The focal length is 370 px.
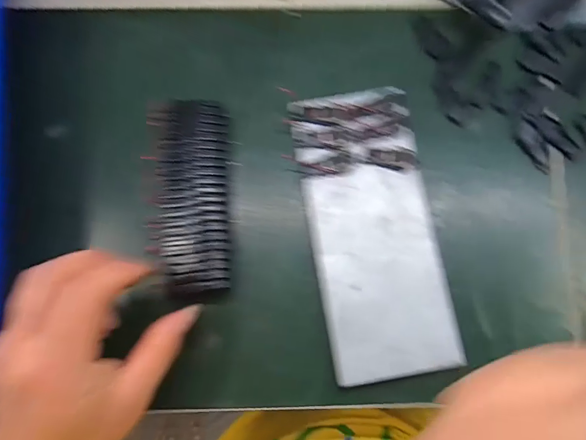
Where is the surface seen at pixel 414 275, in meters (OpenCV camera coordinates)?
(0.081, 0.037, 0.237)

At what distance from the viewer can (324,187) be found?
26.0cm

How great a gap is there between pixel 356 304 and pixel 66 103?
257 mm

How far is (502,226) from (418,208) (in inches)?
2.46

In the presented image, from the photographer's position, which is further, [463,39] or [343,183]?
[463,39]

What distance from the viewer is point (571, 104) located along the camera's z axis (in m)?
0.26

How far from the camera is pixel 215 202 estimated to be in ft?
0.87

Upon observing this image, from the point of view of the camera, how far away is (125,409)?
0.21 metres

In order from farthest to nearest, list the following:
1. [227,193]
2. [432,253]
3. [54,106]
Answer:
[54,106]
[227,193]
[432,253]

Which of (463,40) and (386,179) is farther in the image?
(463,40)

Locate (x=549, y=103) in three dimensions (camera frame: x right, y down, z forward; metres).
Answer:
(0.194, -0.088, 0.266)

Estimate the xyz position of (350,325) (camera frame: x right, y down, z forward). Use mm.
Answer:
(38, 69, 234)

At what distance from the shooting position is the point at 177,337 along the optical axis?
231 millimetres

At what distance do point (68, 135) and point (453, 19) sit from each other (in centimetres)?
30.2

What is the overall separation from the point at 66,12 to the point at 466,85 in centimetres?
30.5

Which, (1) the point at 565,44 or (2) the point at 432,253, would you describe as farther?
(1) the point at 565,44

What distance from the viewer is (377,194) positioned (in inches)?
10.08

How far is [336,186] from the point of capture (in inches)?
10.24

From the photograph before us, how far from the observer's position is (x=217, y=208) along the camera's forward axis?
0.26 meters

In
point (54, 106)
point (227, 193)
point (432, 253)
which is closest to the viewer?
point (432, 253)

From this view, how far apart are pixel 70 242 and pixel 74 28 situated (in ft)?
0.53

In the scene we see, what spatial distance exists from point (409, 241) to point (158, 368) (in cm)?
17.3

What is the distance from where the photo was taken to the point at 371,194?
25.7 centimetres
